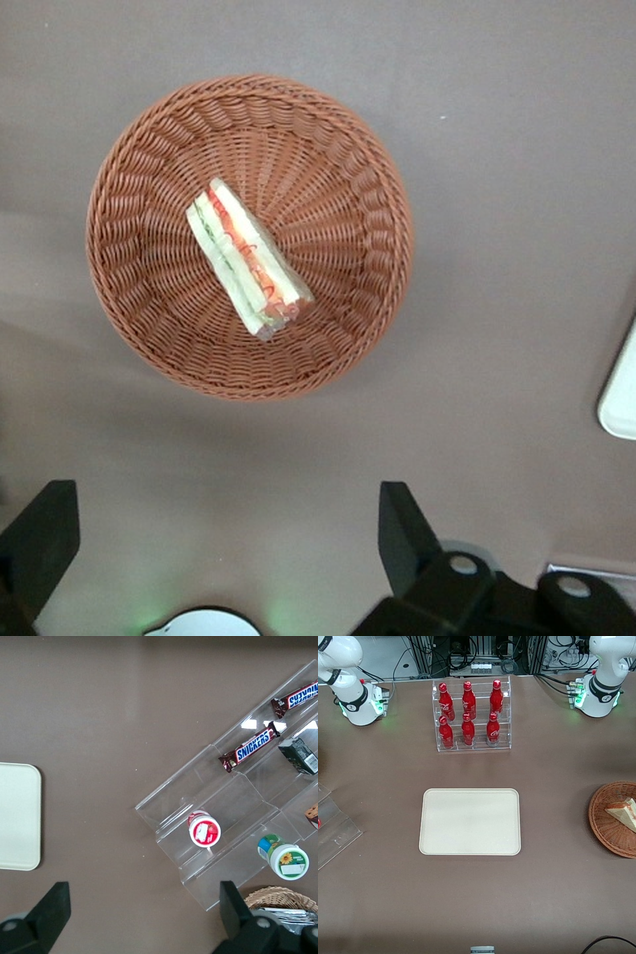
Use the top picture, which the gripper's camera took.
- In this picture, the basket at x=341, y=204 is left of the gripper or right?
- right
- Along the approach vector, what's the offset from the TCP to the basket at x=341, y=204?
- 345 mm
